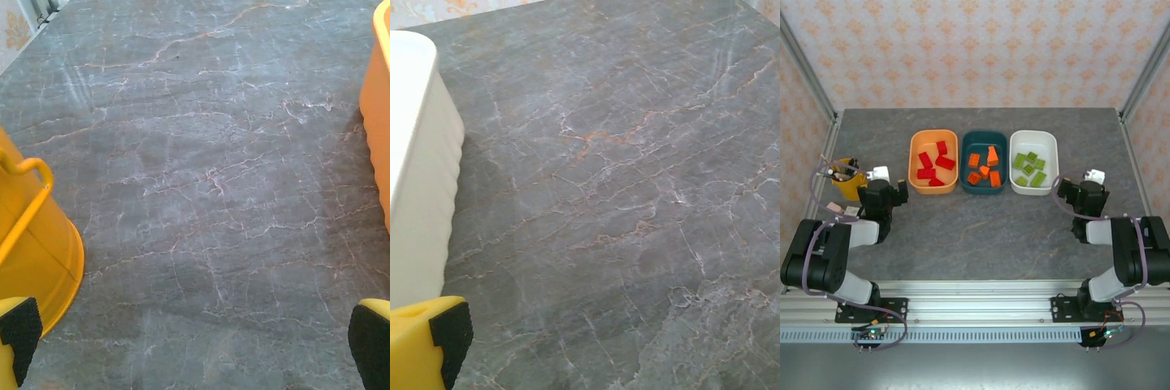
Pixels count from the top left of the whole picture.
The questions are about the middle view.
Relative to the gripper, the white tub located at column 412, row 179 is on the left.
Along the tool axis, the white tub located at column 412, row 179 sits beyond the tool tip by 61 millimeters.
